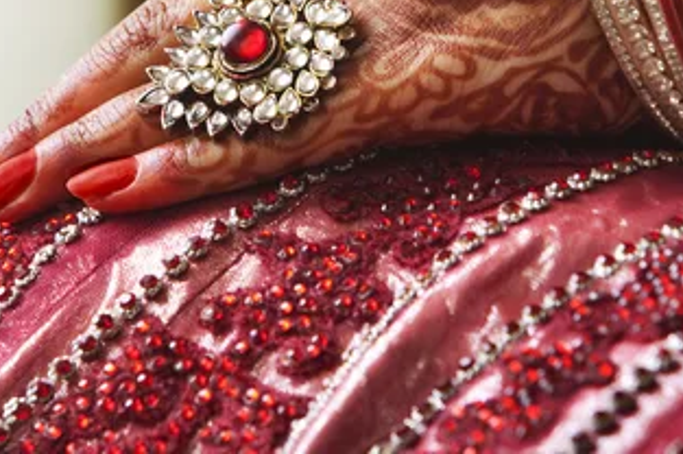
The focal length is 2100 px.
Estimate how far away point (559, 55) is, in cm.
37.0
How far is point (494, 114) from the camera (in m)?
0.37
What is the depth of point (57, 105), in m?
0.40
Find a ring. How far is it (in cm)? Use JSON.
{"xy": [252, 57], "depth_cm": 37.5}
